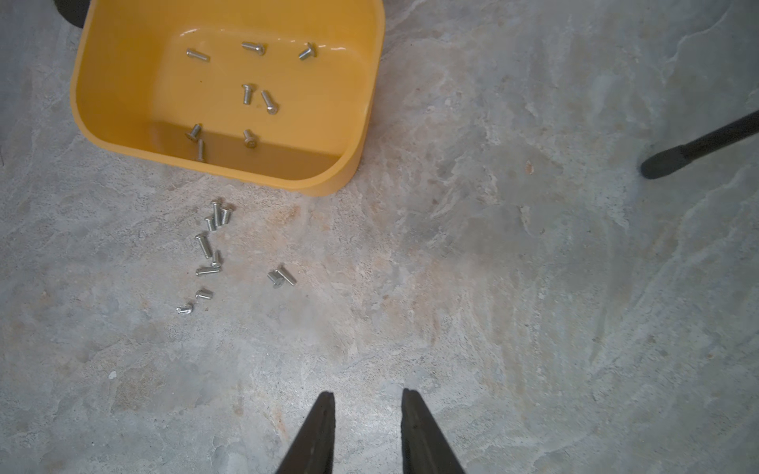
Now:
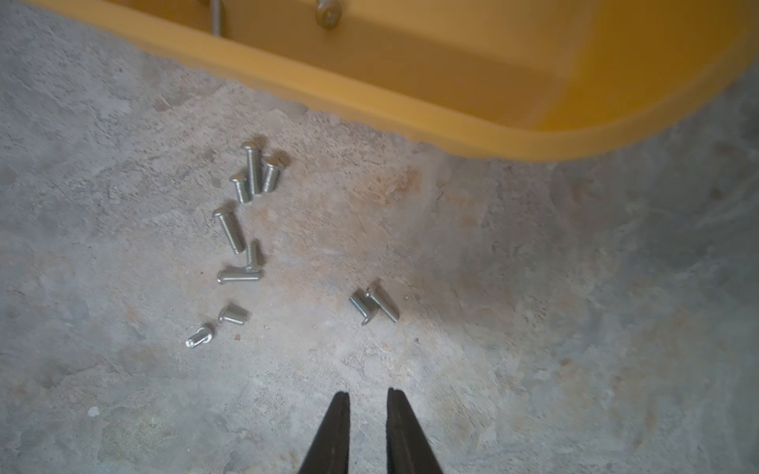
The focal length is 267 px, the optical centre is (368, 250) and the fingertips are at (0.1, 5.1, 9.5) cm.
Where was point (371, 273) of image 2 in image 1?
[279, 261]
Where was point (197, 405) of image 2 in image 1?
[180, 358]
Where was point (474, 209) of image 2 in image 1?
[328, 221]
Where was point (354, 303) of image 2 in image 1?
[271, 278]
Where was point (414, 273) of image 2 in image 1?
[301, 258]
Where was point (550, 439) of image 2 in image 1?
[387, 346]
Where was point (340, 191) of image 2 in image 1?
[261, 220]
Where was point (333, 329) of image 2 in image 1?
[261, 296]
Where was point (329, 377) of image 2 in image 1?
[260, 326]
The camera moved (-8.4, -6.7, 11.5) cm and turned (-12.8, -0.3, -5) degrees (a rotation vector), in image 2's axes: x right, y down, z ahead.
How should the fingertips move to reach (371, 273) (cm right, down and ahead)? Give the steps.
Same point in image 1: (279, 261)
Lens distortion: small
Corrected for the turn = (279, 261) rotated by (12.8, 0.3, 5) degrees = (281, 193)
Parallax in x = 281 − 371 = -90 px
Pixels from centre = 281 − 368 = -87 px
Depth = (focal length × move right − pixels from centre × move ahead) ÷ parallax = (267 × (-8.4) − (-87) × 11.5) ÷ (-90) = (-2242.8 − (-1000.5)) ÷ (-90) = -1242.3 ÷ (-90) = 13.8 cm
Right of the camera = (x − centre x) × depth ÷ focal length = (371 − 368) × 13.8 ÷ 267 = 0.2 cm
Down from the camera = (y − centre y) × depth ÷ focal length = (273 − 250) × 13.8 ÷ 267 = 1.2 cm
Offset = (right, down, depth) − fingertips = (0.2, 1.2, 13.8) − (0.1, 5.1, 9.5) = (0.1, -3.9, 4.3) cm
Would closing now pinch that exact spot? no
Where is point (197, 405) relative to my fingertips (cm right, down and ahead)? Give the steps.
Same point in image 1: (180, 358)
Lens distortion: small
Corrected for the turn = (180, 358) rotated by (12.8, 0.3, 5) degrees = (187, 278)
Parallax in y = 278 − 405 = -127 px
Pixels from centre = 278 − 250 = 28 px
Depth = (focal length × move down − pixels from centre × move ahead) ÷ parallax = (267 × (-6.7) − 28 × 11.5) ÷ (-127) = (-1788.9 − 322) ÷ (-127) = -2110.9 ÷ (-127) = 16.6 cm
Right of the camera ≈ -10.6 cm
Down from the camera ≈ 9.0 cm
Offset = (right, down, depth) − fingertips = (-10.6, 9.0, 16.6) − (0.1, 5.1, 9.5) = (-10.7, 3.9, 7.1) cm
Would closing now pinch that exact spot? no
